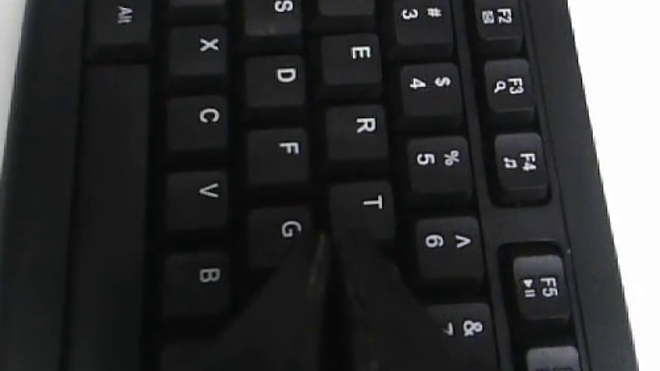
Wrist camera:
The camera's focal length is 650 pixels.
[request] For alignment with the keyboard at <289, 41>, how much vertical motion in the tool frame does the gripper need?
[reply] Up by 3.7 cm.
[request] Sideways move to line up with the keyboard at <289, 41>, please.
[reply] Left by 1.0 cm.
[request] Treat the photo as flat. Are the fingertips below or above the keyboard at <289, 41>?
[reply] Below.
